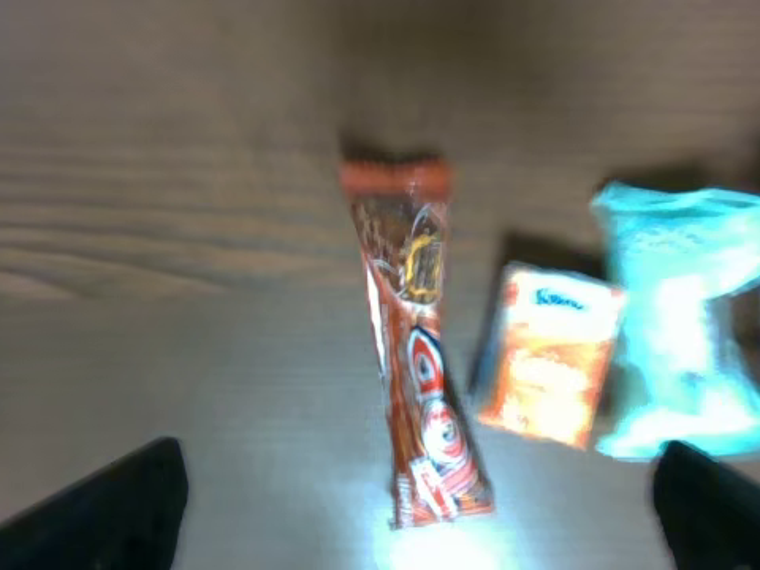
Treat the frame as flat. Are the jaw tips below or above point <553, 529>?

above

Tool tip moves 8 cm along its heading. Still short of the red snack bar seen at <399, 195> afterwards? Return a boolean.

true

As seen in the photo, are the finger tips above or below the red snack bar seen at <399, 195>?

below

